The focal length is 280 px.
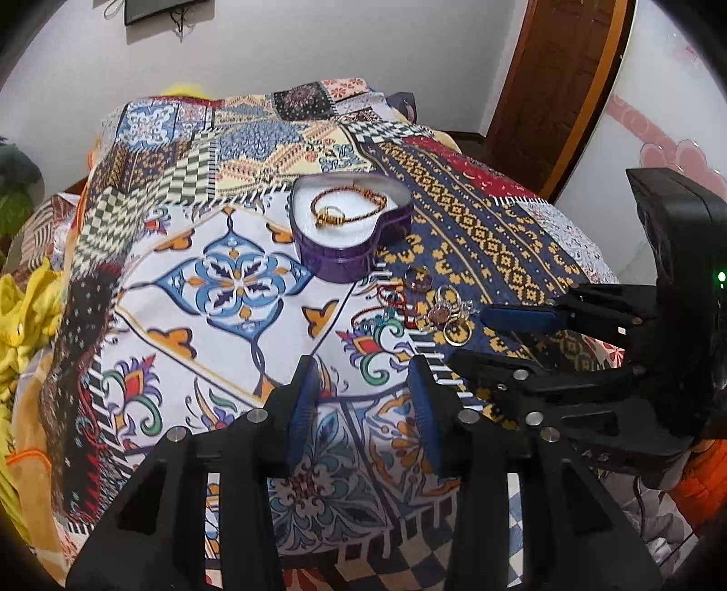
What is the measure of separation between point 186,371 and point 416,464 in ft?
0.399

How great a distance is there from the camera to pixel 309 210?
0.210 metres

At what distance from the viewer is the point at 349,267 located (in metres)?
0.189

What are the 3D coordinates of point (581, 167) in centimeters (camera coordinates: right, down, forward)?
(89.8, -52.3, 80.8)

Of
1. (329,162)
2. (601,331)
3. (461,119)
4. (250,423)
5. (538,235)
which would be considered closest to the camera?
(250,423)

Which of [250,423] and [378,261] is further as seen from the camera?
[378,261]

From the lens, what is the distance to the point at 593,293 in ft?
0.448

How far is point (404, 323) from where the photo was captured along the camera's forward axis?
18.0 cm

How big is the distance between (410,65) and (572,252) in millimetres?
1632

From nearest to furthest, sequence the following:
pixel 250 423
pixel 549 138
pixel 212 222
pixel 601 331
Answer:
pixel 250 423
pixel 601 331
pixel 212 222
pixel 549 138

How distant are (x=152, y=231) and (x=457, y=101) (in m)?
2.073

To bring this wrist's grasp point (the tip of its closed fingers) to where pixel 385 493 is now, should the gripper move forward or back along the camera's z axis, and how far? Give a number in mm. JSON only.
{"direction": "back", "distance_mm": 30}

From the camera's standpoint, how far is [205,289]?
16.3cm

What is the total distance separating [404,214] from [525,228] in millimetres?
135

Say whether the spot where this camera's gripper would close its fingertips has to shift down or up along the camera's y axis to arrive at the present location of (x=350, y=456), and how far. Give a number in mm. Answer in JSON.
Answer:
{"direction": "down", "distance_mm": 37}

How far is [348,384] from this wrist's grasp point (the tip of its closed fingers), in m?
0.019

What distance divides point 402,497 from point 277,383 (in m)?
0.080

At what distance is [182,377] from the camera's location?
0.365 feet

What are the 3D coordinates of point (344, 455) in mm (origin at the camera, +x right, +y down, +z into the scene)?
(-9, 70, 107)

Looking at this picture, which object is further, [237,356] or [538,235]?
[538,235]

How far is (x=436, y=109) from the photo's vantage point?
1.571 m

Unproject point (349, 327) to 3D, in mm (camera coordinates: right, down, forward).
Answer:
(-10, 22, 178)

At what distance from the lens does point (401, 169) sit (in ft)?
0.954

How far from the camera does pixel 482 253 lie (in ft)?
0.711

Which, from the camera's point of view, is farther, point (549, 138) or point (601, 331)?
point (549, 138)

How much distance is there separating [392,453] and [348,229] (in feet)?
0.475

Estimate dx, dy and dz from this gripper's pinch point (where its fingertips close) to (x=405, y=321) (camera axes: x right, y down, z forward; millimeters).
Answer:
(27, -16, 50)
